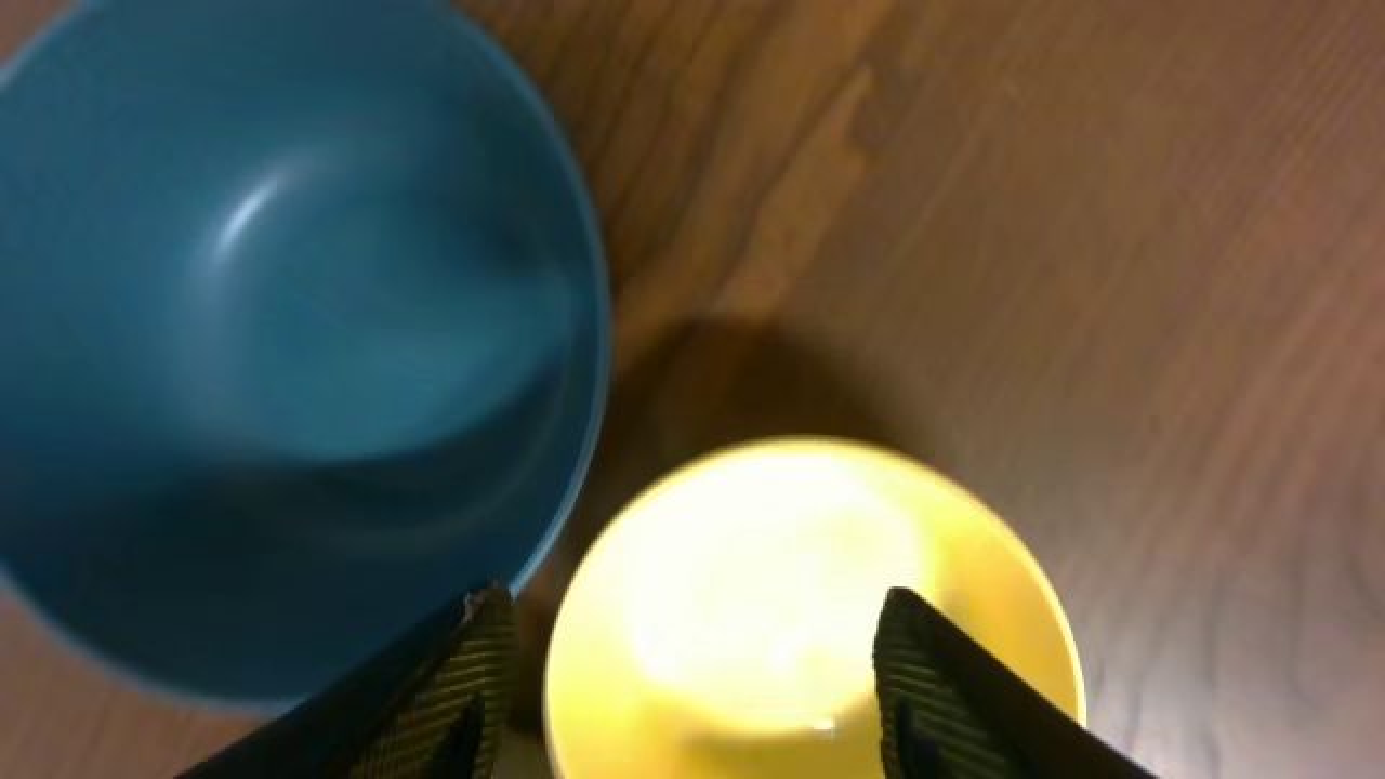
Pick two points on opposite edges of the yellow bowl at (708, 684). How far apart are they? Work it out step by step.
Actual span ~ 11.3 cm
Opposite edges: (562, 611), (1057, 603)
Apparent span = sqrt((1057 - 562)**2 + (611 - 603)**2) = 495 px
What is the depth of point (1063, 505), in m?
0.190
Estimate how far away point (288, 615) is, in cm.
18.3
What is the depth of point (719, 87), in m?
0.199
